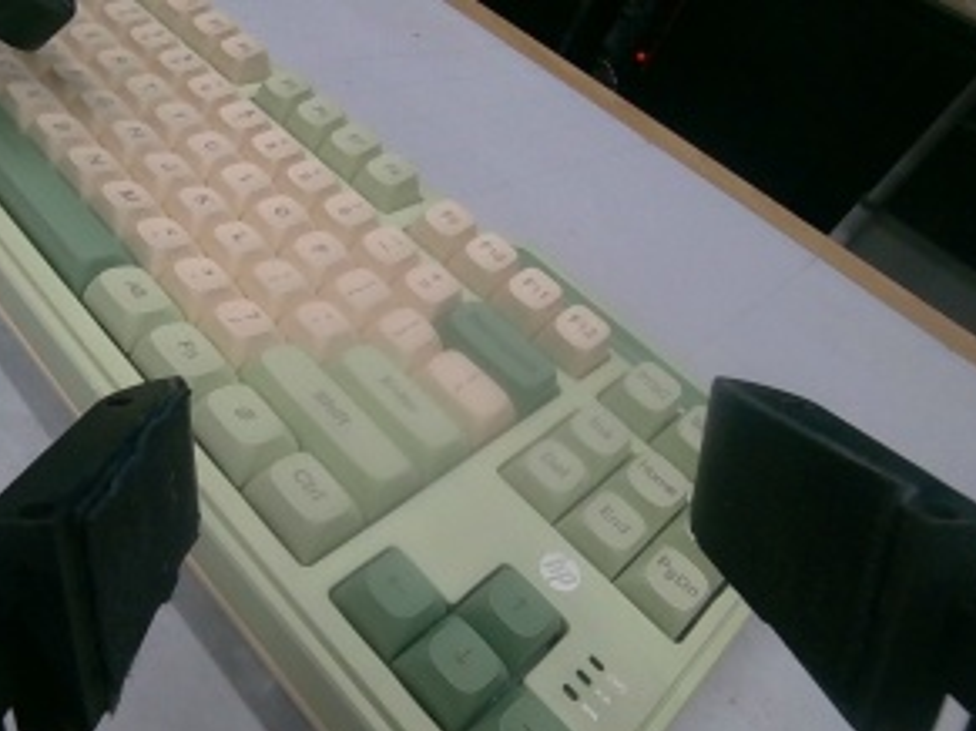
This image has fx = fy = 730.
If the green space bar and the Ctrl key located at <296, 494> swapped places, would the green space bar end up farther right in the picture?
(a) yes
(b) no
(a)
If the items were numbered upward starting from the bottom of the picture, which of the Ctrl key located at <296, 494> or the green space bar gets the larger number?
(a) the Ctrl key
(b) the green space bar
(b)
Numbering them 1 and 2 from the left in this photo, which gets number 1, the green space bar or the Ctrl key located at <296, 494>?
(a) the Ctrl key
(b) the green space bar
(b)
